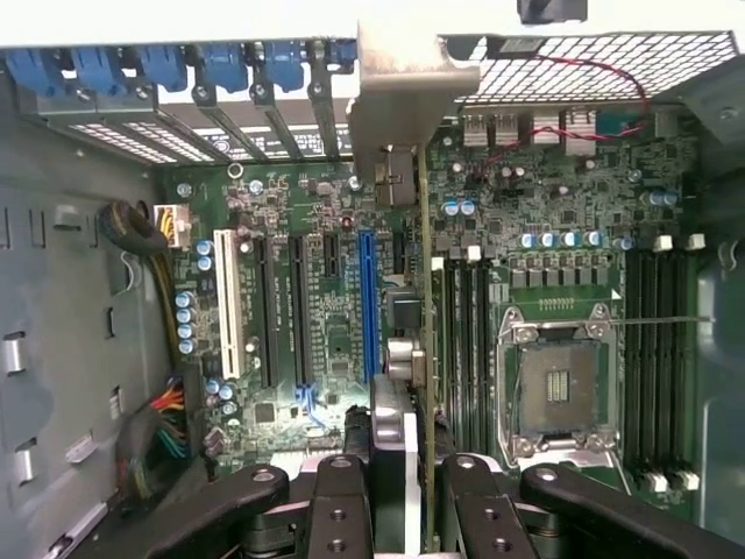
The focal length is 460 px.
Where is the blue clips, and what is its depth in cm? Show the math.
Pixel: (176, 63)
Edges: (142, 68), (186, 68)
Apparent size = 186 - 142 = 44 px
Actual size ≈ 1.4 cm
Depth = focal length × actual size / apparent size = 460 × 1.4 / 44 = 14.6 cm
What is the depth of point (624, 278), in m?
0.282
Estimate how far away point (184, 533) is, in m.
0.079
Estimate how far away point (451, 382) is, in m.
0.281
